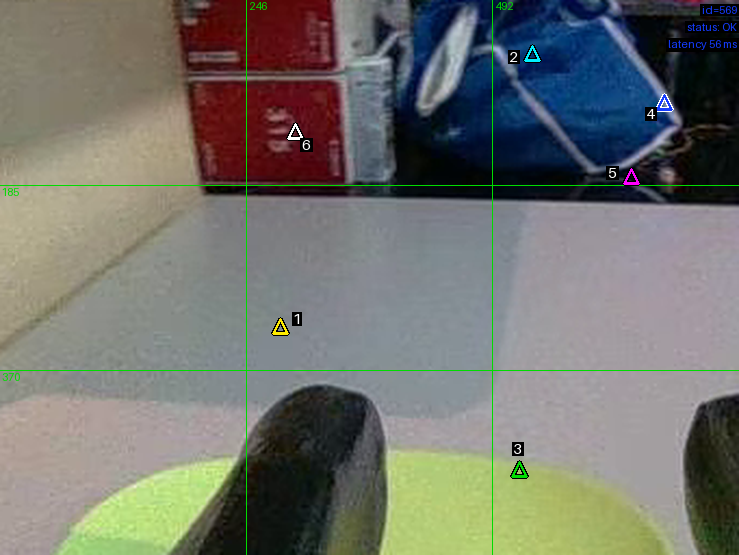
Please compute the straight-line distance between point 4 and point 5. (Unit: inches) That's roughly 3.1 in.
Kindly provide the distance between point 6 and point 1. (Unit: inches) I get 13.5 in.
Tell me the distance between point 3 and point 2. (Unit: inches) Straight line: 23.0 in.
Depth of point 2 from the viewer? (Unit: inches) Close to 33.3 in.
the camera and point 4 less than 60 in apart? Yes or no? yes
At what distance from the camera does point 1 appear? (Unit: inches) Depth: 21.4 in.
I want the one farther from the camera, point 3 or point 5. Point 5.
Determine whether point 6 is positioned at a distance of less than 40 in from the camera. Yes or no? yes
